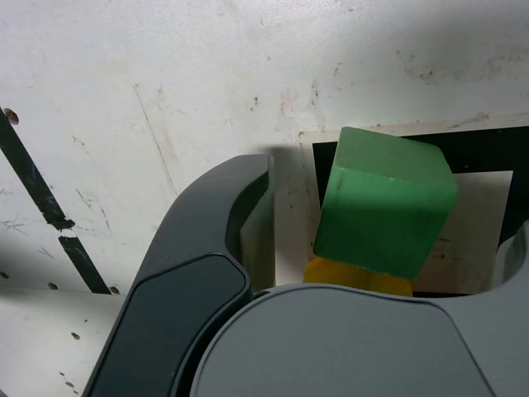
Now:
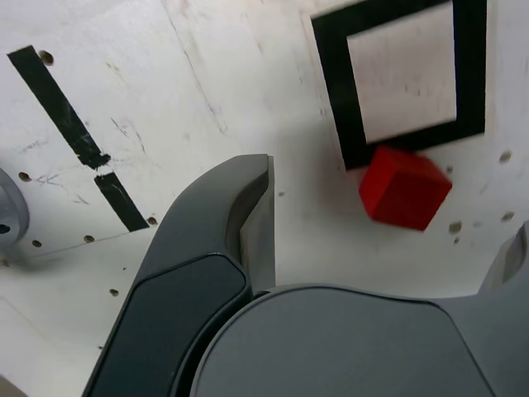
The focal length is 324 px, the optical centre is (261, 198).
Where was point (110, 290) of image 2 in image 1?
[72, 333]
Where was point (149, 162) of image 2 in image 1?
[113, 238]
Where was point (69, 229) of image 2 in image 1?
[33, 273]
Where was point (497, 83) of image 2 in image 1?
out of view
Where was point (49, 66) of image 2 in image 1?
[14, 125]
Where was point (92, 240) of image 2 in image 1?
[56, 288]
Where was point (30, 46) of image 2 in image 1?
out of view
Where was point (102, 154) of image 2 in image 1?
[66, 218]
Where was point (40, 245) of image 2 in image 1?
[7, 277]
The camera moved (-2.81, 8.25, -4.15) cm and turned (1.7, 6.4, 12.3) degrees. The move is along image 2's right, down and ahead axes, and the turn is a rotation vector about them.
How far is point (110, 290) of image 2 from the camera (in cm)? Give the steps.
Match in image 1: (72, 333)
Lens distortion: small
Without the rotation = (72, 333) rotated by (-1.7, -6.4, -12.3) degrees = (55, 399)
Shift in y = 399 - 290 = 109 px
Pixels from centre = 399 - 198 = 201 px
Depth = (focal length · move down - pixels from centre · move ahead) / shift = (324 · 8.25 - 201 · (-4.15)) / 109 = (2673 - (-834.15)) / 109 = 3507.15 / 109 = 32.2 cm
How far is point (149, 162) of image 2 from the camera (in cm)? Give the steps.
Match in image 1: (113, 238)
Lens distortion: small
Without the rotation = (113, 238) rotated by (-1.7, -6.4, -12.3) degrees = (80, 287)
Shift in y = 287 - 162 = 125 px
Pixels from centre = 287 - 198 = 89 px
Depth = (focal length · move down - pixels from centre · move ahead) / shift = (324 · 8.25 - 89 · (-4.15)) / 125 = (2673 - (-369.35)) / 125 = 3042.35 / 125 = 24.3 cm
